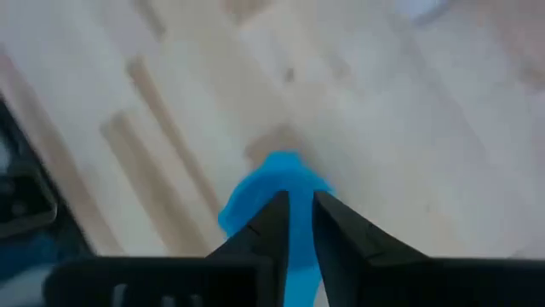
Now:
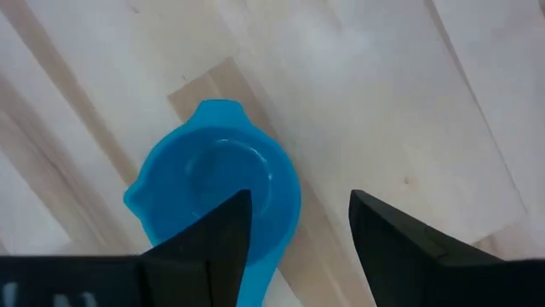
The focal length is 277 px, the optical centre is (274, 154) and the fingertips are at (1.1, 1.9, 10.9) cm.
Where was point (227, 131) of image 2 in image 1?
[288, 172]
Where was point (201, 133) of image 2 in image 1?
[270, 175]
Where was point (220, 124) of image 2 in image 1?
[284, 168]
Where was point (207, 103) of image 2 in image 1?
[274, 153]
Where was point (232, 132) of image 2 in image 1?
[291, 173]
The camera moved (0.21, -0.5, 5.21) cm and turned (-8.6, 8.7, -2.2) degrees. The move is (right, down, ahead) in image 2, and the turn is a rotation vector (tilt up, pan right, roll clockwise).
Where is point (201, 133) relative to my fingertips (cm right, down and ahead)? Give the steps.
In image 1: (270, 175)
Lens distortion: small
With the camera's turn undone = (270, 175) rotated by (8.6, -8.7, 2.2) degrees = (227, 132)
Shift in x = 227 - 201 = 26 px
Pixels from centre = 227 - 274 = -47 px
Depth = (focal length · move right - pixels from centre · move ahead) / shift = (277 · 0.21 - (-47) · 5.21) / 26 = (58.17 - (-244.87)) / 26 = 303.04 / 26 = 11.7 cm
Right of the camera = (x - centre x) · depth / focal length = (201 - 274) · 11.7 / 277 = -3.1 cm
Down from the camera = (y - centre y) · depth / focal length = (133 - 154) · 11.7 / 277 = -0.9 cm
Offset = (right, down, depth) - fingertips = (-3.1, -0.9, 11.7) - (1.1, 1.9, 10.9) = (-4.2, -2.8, 0.8) cm
Between the fingers? no
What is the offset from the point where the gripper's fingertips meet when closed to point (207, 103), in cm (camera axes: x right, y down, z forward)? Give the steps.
In image 1: (274, 153)
Lens distortion: small
With the camera's turn undone = (274, 153) rotated by (8.6, -8.7, 2.2) degrees = (232, 110)
Shift in x = 232 - 207 = 25 px
Pixels from centre = 232 - 274 = -42 px
Depth = (focal length · move right - pixels from centre · move ahead) / shift = (277 · 0.21 - (-42) · 5.21) / 25 = (58.17 - (-218.82)) / 25 = 276.99 / 25 = 11.1 cm
Right of the camera = (x - centre x) · depth / focal length = (207 - 274) · 11.1 / 277 = -2.7 cm
Down from the camera = (y - centre y) · depth / focal length = (103 - 154) · 11.1 / 277 = -2.0 cm
Offset = (right, down, depth) - fingertips = (-2.7, -2.0, 11.1) - (1.1, 1.9, 10.9) = (-3.8, -3.9, 0.2) cm
Between the fingers? no
